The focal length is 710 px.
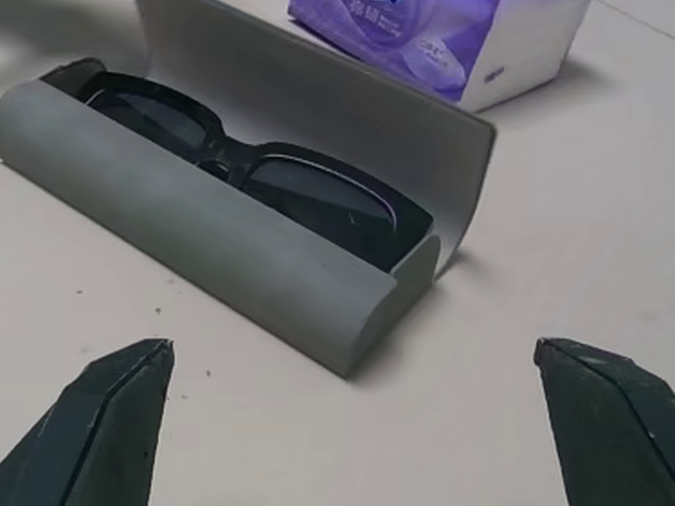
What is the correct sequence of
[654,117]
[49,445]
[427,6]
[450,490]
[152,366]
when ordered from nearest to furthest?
1. [49,445]
2. [152,366]
3. [450,490]
4. [427,6]
5. [654,117]

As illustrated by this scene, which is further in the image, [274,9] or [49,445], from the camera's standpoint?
[274,9]

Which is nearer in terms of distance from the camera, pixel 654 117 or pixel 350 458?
pixel 350 458

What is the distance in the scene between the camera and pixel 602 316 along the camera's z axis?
0.251 m

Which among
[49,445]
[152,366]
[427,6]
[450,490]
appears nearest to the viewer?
[49,445]

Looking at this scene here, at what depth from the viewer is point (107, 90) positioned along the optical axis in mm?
257

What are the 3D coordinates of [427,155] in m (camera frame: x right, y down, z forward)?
(0.031, -0.033, 0.252)

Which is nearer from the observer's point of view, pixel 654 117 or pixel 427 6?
pixel 427 6

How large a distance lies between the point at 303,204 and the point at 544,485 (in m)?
0.108

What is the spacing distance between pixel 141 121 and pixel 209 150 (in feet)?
0.093

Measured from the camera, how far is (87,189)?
9.14 inches

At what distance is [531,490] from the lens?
7.43 inches

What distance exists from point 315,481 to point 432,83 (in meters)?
0.216

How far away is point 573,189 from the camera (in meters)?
0.314

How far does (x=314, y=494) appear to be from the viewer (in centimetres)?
17.3

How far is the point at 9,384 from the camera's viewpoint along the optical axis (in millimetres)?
178

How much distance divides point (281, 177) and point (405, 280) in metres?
0.054

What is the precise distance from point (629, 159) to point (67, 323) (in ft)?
0.879

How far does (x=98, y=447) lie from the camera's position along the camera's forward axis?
3.45 inches

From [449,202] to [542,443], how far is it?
0.299 ft

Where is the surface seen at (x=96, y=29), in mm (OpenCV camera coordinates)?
(-116, -108, 342)

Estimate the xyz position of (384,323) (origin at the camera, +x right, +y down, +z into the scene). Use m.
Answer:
(0.014, 0.021, 0.212)

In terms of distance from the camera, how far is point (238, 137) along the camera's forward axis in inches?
11.13
